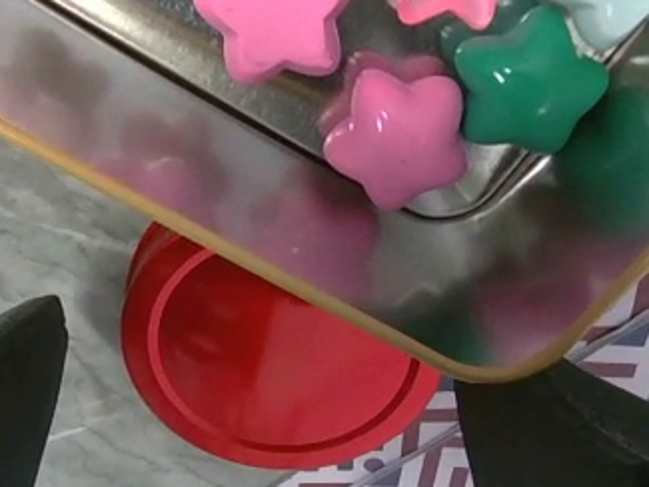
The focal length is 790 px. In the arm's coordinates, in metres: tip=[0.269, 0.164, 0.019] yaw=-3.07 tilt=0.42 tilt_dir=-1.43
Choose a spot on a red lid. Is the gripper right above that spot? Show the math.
Red lid: pixel (258, 376)
Spot straight below the gripper: (252, 321)
Gap right in the picture ≈ 0.001 m
Gap up in the picture ≈ -0.012 m
Picture right, in the arm's axes = (cos(yaw), sin(yaw)) = (cos(-3.07), sin(-3.07)) = (-0.997, -0.072)
Picture up, in the arm's axes = (-sin(yaw), cos(yaw)) = (0.072, -0.997)
Move = gap right × picture right + gap up × picture up = 0.001 × (-0.997, -0.072) + (-0.012) × (0.072, -0.997) = (-0.002, 0.012) m
Goal = tip + move = (0.269, 0.164) + (-0.002, 0.012) = (0.267, 0.176) m
Length of the move = √((-0.002)² + 0.012²) = 0.012 m
Lined up (within 0.02 m)? 0.012 < 0.02, so yes
